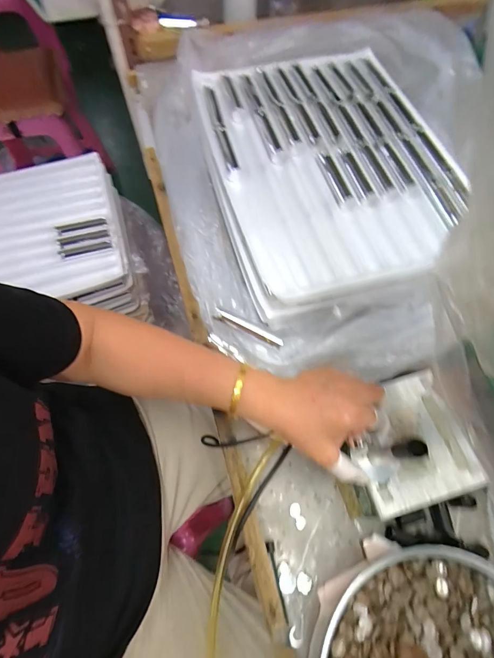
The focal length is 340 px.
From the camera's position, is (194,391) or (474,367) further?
(194,391)

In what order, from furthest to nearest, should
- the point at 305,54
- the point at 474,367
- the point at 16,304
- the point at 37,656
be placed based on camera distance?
the point at 305,54, the point at 16,304, the point at 37,656, the point at 474,367

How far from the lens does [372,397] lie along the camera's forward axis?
0.317 meters

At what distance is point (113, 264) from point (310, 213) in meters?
0.371

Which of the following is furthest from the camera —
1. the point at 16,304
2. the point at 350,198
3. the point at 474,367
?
the point at 350,198

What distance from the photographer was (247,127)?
1.650 ft

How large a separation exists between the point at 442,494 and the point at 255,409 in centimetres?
20.8

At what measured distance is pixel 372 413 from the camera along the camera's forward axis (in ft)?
1.011

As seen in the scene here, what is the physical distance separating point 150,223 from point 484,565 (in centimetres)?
85.9

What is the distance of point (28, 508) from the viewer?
22.5 cm

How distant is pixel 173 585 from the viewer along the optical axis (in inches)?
16.59

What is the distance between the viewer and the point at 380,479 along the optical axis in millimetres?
336

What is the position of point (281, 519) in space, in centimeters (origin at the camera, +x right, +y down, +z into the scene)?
(3.8, 20.7, 36.6)

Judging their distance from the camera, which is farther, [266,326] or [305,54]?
[305,54]

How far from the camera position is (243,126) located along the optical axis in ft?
1.657

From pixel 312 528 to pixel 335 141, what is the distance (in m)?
0.487

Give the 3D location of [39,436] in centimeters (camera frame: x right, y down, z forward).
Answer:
(-15.2, 7.9, 24.7)

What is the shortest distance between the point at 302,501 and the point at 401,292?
265 millimetres

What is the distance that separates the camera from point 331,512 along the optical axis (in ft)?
1.216

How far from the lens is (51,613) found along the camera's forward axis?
216 mm

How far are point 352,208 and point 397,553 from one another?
0.390 metres

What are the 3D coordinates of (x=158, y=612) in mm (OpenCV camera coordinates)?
(-104, 331, 394)

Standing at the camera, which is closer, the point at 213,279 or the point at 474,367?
the point at 474,367
